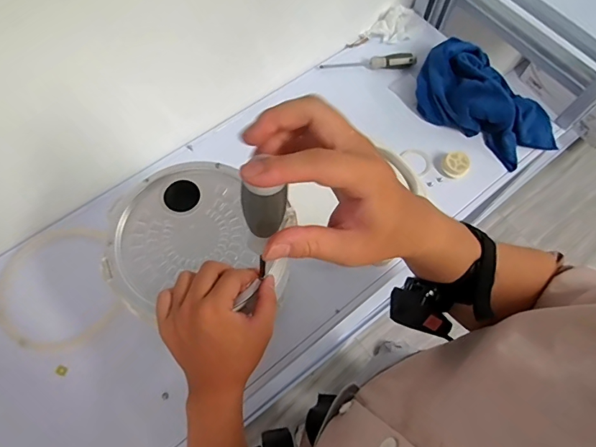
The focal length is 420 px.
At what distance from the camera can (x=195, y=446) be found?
38.0 cm

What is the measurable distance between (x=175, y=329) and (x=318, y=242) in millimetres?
204

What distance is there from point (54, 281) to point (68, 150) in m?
0.22

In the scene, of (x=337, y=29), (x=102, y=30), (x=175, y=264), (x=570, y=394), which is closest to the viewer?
(x=570, y=394)

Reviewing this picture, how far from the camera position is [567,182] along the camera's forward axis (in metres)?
1.82

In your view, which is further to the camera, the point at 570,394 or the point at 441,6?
the point at 441,6

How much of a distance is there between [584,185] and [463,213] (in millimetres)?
1356

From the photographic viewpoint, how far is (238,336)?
1.293ft

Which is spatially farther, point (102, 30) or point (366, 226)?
point (102, 30)

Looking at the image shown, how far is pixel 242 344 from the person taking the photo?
39.5cm

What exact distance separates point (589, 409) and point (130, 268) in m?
0.41

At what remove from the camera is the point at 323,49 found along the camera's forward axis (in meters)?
0.87

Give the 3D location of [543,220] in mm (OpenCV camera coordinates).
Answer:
(1082, -14, 1839)

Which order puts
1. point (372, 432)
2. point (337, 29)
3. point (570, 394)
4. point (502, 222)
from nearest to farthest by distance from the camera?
point (570, 394) → point (372, 432) → point (337, 29) → point (502, 222)

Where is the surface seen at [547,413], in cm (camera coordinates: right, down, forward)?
(14.4, 11.0, 24.1)

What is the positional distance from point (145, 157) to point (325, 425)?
0.57 metres

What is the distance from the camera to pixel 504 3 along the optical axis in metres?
0.79

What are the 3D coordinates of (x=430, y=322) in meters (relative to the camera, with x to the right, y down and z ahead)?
(0.121, 0.090, 0.382)

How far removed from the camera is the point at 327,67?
32.65 inches

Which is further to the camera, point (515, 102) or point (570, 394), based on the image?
point (515, 102)

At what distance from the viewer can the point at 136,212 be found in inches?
18.81

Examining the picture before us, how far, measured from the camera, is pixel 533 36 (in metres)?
0.77

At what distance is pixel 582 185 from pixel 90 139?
1.94 metres
